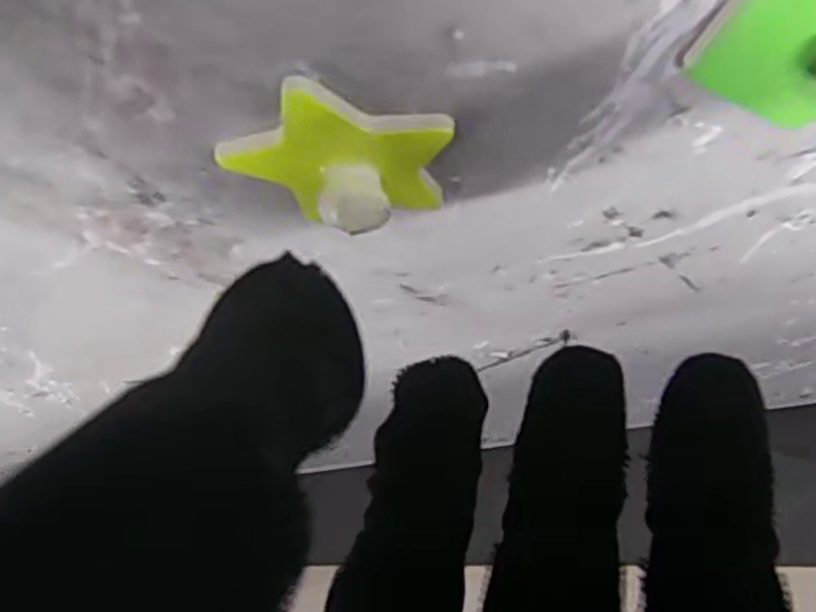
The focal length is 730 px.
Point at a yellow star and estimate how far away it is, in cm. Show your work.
Location: (344, 156)
Opposite edges: (253, 134), (436, 183)
Size in pixels = √((436 − 253)² + (183 − 134)²) = 189 px
Actual size ≈ 3.6 cm
Depth = focal length × actual size ÷ size in pixels = 730 × 3.6 ÷ 189 = 13.9 cm
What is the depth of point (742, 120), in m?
0.132
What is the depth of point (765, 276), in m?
0.199
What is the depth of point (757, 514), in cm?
11.7
